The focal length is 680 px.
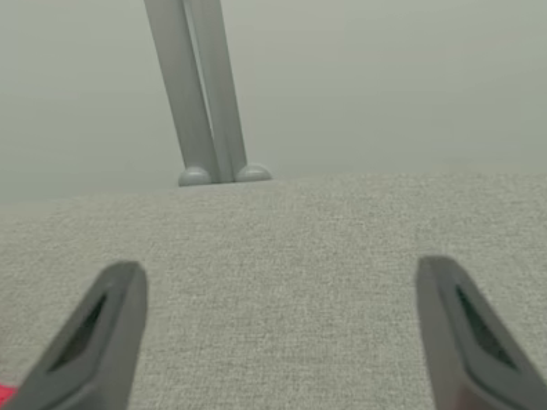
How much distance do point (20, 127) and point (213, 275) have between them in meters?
0.52

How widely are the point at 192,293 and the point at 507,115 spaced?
0.47m

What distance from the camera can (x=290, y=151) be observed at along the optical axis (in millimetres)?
745

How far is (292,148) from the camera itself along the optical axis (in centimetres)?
74.2

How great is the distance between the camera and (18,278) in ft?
1.22

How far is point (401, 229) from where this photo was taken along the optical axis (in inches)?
14.32

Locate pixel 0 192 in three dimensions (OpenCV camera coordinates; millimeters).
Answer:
(-329, -14, 818)

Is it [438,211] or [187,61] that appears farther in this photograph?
[187,61]

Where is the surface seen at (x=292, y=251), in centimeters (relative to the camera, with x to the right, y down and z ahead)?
(1.0, 2.5, 35.8)

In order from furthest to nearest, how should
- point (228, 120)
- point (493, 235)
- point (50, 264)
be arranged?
point (228, 120) > point (50, 264) > point (493, 235)

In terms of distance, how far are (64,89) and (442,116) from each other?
40.5 centimetres

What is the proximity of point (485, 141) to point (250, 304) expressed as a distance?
0.47m

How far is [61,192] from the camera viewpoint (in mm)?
811

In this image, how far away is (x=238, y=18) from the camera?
2.229ft

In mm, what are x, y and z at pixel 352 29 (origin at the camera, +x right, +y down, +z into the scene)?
(78, -170, 670)

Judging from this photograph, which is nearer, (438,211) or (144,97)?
(438,211)

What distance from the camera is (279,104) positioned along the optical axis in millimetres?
719

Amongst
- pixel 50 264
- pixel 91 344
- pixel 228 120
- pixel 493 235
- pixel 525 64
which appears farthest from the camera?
pixel 228 120

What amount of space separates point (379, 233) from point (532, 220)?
0.08 m

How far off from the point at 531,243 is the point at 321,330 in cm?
11.8

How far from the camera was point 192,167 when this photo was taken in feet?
2.54

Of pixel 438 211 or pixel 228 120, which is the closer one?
pixel 438 211

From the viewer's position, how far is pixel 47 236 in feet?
1.36
